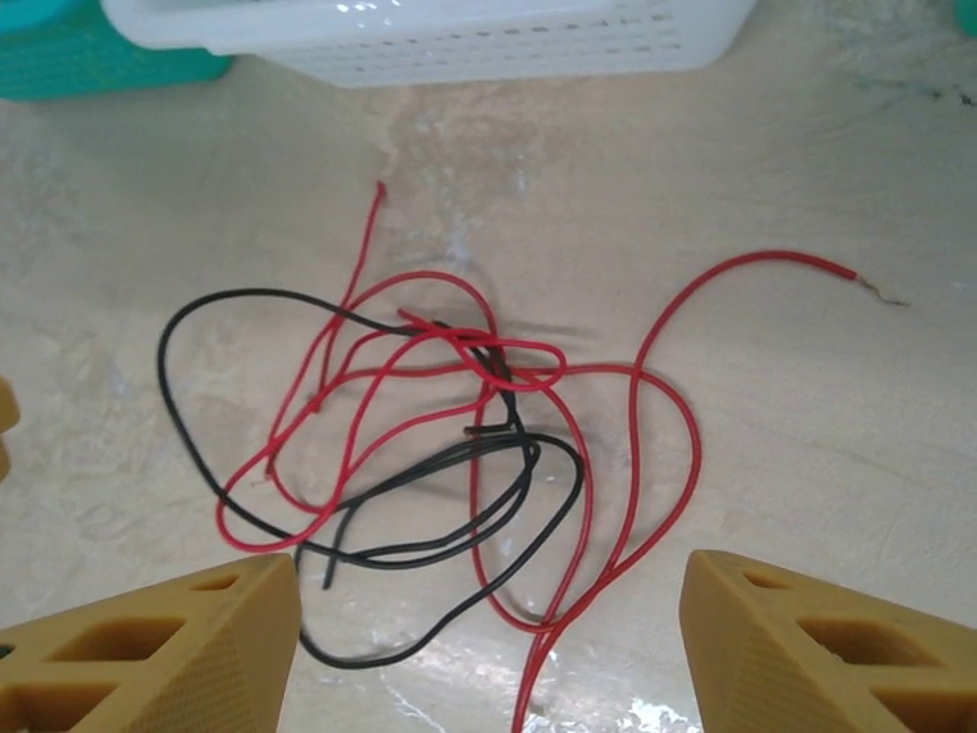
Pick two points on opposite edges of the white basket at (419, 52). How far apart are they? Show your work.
Physical size ≈ 22.2 cm
Opposite edges: (138, 43), (730, 43)
Apparent size = 730 - 138 = 592 px
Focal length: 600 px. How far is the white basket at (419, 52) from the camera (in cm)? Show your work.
Depth = focal length · physical size / apparent size = 600 · 22.2 / 592 = 22.5 cm
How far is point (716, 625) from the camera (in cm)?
8.2
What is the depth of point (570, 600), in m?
0.24
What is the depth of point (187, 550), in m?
0.32
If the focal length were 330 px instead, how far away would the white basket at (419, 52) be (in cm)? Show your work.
Depth = focal length · physical size / apparent size = 330 · 22.2 / 592 = 12.4 cm
